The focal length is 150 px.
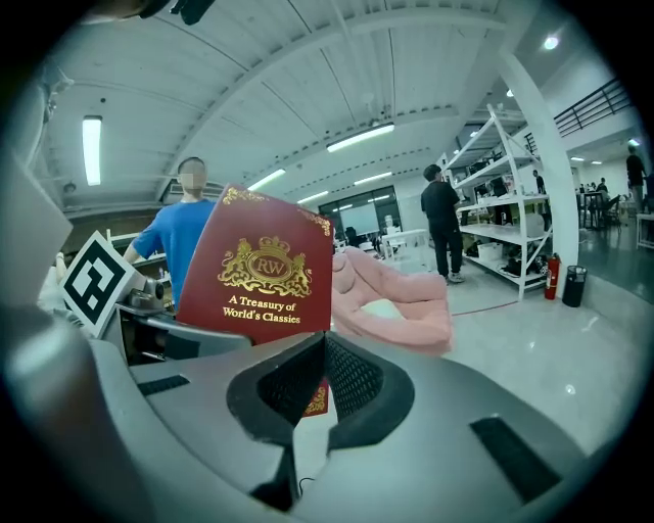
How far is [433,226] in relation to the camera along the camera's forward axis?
187.7 centimetres

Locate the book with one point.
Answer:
[268, 271]

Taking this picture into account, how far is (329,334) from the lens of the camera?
0.097m

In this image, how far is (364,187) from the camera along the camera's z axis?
5447 millimetres

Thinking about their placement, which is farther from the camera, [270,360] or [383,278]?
[383,278]

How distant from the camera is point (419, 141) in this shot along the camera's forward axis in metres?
2.940

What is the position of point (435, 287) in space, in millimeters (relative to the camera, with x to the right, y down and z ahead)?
(666, 174, 835)

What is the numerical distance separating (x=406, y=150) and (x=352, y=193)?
8.198ft

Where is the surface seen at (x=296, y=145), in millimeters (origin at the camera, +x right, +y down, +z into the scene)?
(-611, -2236, 2599)

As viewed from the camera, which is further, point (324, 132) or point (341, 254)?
point (324, 132)

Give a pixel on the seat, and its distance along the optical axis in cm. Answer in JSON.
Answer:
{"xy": [399, 297], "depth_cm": 94.7}

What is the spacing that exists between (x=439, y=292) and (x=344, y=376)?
1.019 metres

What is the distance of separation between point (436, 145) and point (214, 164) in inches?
210.62

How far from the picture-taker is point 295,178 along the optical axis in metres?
4.119

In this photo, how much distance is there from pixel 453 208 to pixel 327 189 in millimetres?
4489

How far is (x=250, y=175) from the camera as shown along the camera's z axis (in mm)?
3260

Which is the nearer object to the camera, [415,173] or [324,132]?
[324,132]

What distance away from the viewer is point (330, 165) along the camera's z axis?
382.9 cm

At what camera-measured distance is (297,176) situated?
4049 millimetres
